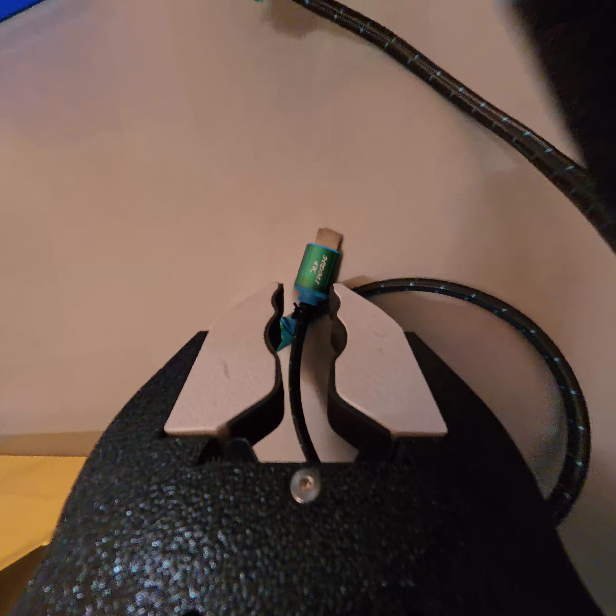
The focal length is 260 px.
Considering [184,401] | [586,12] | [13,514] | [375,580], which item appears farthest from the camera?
[13,514]

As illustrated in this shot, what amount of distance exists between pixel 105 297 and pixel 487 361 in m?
0.267

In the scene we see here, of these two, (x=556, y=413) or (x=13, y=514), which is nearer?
(x=556, y=413)

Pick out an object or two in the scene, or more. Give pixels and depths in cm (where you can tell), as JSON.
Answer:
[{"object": "counter", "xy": [166, 166], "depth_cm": 17.9}, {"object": "braided HDMI cable", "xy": [295, 366]}]

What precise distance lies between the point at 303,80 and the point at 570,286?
17.3 centimetres

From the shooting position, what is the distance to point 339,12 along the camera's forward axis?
0.436ft

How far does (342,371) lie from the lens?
0.078 m

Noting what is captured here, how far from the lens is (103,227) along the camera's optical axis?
202mm

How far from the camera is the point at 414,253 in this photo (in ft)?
0.449

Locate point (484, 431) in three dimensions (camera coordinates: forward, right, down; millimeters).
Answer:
(62, 43, 30)

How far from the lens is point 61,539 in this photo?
0.149 ft

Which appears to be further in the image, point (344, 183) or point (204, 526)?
point (344, 183)

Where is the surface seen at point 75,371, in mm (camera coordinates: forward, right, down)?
(226, -203, 55)

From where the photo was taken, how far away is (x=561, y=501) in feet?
0.381

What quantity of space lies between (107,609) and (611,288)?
0.186 metres

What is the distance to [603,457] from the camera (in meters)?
0.120

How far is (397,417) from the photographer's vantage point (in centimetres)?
6.5

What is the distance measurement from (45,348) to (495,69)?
377 millimetres
